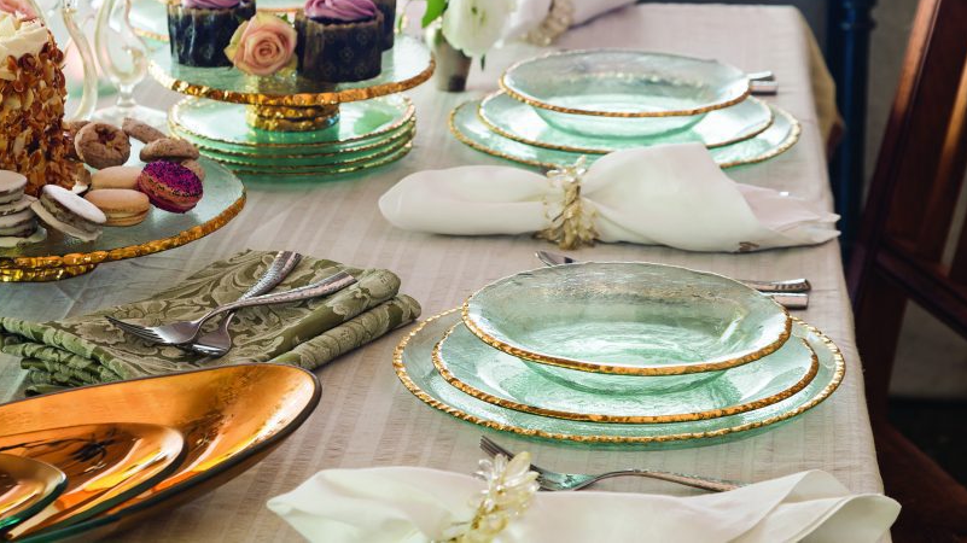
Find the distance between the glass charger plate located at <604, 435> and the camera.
It's roughly 1.47 m from the lens.

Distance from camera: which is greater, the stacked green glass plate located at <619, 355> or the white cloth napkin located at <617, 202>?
The white cloth napkin.

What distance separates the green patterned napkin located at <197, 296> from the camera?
The depth is 1.65 m.

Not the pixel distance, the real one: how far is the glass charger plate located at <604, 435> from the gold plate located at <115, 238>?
0.42 m

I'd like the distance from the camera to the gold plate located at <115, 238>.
Roughly 1.69 m.

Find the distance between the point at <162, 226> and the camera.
It's 1.72 m away.

